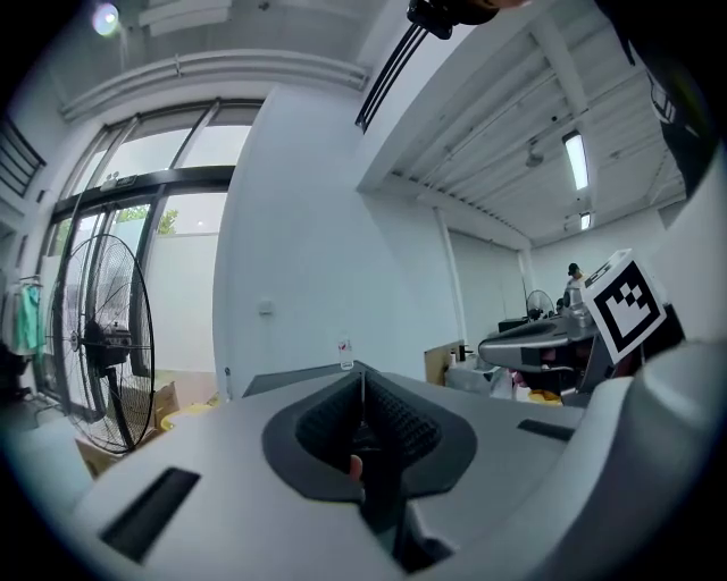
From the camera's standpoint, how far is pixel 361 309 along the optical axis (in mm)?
1497

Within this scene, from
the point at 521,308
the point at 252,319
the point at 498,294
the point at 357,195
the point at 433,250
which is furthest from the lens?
the point at 521,308

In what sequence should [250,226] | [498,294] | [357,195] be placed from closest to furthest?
[250,226] < [357,195] < [498,294]

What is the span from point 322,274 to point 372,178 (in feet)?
3.737

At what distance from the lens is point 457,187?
84.46 inches

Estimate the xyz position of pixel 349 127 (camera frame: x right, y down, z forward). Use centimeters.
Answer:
(-18.6, -232.5, 198.1)

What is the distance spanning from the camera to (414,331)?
1678 millimetres

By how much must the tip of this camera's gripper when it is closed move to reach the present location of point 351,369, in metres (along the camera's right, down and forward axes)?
(-0.066, 0.404, 0.779)

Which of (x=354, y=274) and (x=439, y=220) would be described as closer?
(x=354, y=274)

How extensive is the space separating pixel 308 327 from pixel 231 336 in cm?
58.1

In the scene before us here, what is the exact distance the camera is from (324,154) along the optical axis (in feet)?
5.565

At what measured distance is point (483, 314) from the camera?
2.484m

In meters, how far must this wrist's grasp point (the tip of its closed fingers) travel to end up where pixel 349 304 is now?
1.358

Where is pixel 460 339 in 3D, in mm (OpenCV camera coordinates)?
(1226, 669, 1920)

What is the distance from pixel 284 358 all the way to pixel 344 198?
1.594m

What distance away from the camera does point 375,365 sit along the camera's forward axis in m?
1.433

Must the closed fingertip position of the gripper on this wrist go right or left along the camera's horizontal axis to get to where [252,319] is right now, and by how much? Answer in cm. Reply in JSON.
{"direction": "left", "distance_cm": 81.2}

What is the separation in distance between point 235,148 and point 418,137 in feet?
7.148

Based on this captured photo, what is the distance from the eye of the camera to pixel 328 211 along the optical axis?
1568mm

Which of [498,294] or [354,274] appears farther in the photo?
[498,294]

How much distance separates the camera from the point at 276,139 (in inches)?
59.36

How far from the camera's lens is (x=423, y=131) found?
1315 millimetres

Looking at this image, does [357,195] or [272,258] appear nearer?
[272,258]

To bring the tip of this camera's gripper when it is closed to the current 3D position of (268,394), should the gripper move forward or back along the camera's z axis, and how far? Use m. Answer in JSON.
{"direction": "back", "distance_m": 0.037}

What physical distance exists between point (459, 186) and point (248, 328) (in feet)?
9.976

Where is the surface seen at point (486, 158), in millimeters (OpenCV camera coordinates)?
(1523, -1569, 1534)

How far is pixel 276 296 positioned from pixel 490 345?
133.6cm
